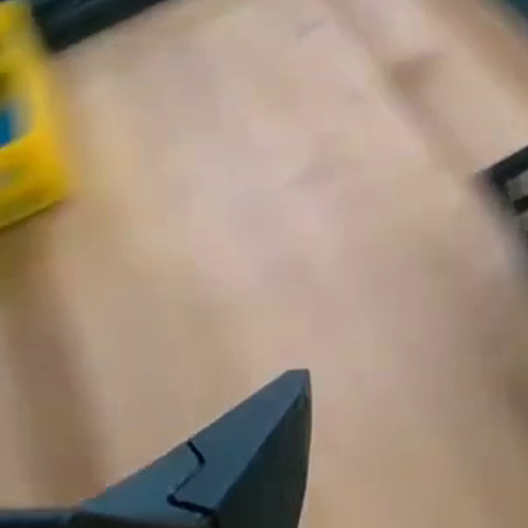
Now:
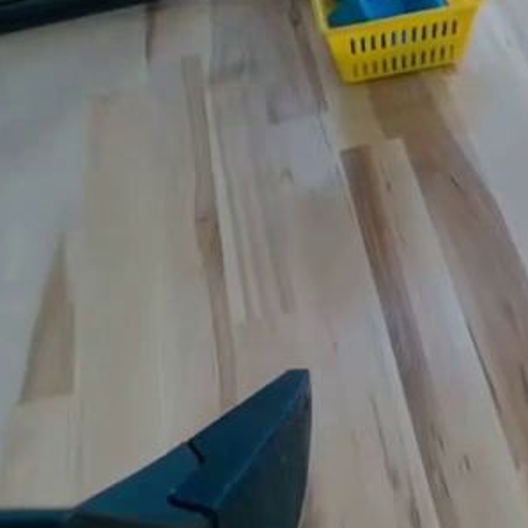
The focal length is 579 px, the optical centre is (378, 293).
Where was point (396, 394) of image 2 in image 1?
out of view
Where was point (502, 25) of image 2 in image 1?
[127, 136]
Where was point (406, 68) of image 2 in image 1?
[6, 220]
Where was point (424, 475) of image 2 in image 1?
out of view
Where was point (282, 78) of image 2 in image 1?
out of view
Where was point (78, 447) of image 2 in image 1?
out of view
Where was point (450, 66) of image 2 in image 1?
[64, 202]
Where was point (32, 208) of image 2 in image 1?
out of view
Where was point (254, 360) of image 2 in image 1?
out of view
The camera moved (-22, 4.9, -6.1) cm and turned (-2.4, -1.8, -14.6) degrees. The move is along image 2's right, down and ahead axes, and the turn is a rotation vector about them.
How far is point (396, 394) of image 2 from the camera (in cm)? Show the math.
Same point in image 1: out of view, so can't triangulate
Depth ≈ 30.9 cm
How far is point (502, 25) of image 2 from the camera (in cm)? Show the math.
Same point in image 1: (127, 136)
Lens distortion: small
Without the rotation = (127, 136) rotated by (2.4, 1.8, 14.6) degrees = (195, 56)
Parallax in x = 195 − 502 = -307 px
Pixels from centre = 195 − 378 = -183 px
Depth = (focal length × move right − pixels from centre × move ahead) / parallax = (579 × (-22) − (-183) × (-6.1)) / (-307) = (-12738 − 1116.3) / (-307) = -13854.3 / (-307) = 45.1 cm
